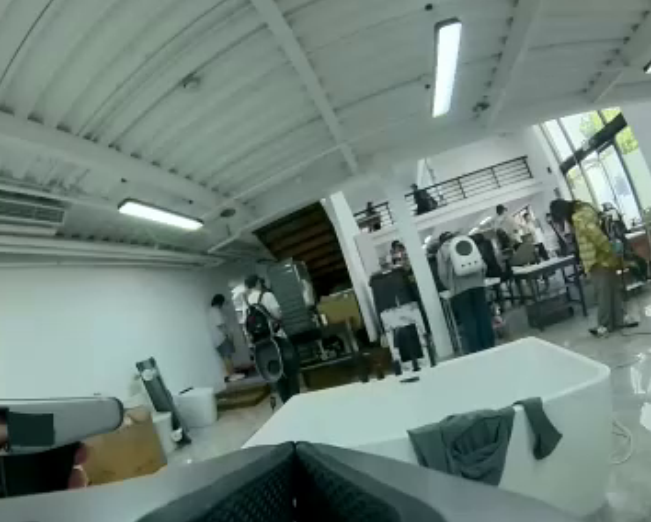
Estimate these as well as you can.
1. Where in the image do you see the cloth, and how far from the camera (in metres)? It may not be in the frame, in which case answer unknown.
(466, 443), 0.73 m
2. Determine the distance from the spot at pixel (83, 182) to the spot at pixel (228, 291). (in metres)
3.63
